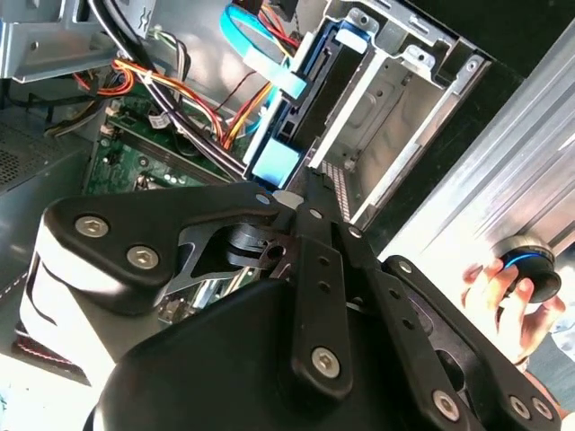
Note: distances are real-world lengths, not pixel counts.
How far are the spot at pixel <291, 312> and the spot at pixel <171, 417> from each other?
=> 31 mm
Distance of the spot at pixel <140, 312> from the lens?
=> 73 mm
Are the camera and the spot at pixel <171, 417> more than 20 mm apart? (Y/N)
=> Y
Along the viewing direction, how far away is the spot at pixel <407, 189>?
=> 203 mm
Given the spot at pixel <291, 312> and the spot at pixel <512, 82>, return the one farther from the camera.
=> The spot at pixel <512, 82>
